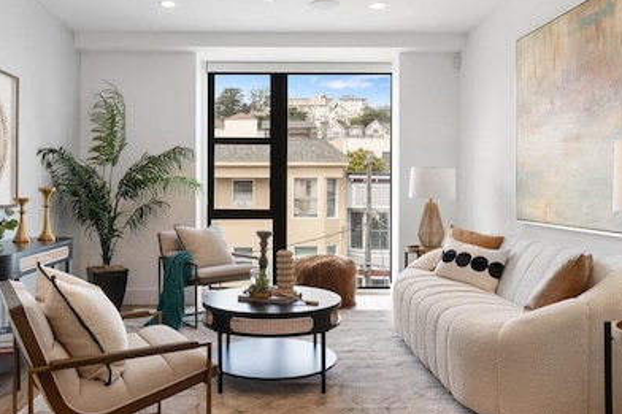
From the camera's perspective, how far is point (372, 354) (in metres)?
4.19

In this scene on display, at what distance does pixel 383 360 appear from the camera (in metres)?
4.04

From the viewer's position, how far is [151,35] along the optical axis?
570 centimetres

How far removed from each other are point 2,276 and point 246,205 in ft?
11.7

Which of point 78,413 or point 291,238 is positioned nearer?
point 78,413

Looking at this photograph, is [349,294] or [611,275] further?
[349,294]

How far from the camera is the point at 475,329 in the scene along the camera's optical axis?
119 inches

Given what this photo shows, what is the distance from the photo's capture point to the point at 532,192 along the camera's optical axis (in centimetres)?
435

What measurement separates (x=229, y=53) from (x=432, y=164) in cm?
242

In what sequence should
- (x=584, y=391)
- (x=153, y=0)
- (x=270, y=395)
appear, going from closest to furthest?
1. (x=584, y=391)
2. (x=270, y=395)
3. (x=153, y=0)

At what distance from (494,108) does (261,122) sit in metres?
2.57

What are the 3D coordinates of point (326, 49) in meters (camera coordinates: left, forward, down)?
(-0.15, 5.89, -1.60)

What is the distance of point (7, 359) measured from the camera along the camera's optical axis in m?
3.50

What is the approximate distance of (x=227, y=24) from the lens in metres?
5.47

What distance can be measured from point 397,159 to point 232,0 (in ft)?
8.05

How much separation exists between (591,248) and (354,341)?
1.78 meters

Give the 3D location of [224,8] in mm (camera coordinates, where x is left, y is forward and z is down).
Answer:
(753, 4969, -1719)

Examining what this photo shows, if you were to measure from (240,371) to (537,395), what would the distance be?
5.23 feet

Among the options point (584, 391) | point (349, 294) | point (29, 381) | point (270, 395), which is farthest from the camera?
point (349, 294)

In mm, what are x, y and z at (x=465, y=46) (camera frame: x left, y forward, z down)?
(-1544, 5928, -1615)

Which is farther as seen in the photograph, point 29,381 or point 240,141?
point 240,141

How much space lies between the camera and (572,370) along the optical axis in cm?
276

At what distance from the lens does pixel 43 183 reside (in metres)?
5.00
